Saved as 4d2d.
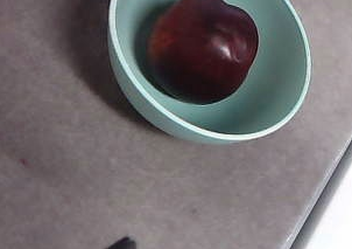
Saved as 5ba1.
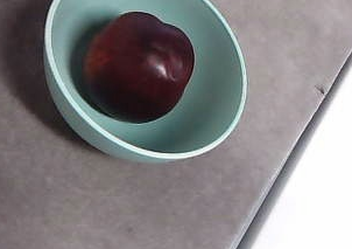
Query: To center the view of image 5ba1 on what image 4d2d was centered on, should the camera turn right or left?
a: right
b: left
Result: b
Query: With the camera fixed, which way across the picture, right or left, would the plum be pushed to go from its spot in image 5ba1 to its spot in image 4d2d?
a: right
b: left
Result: a
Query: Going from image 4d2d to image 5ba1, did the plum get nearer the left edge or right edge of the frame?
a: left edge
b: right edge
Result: a
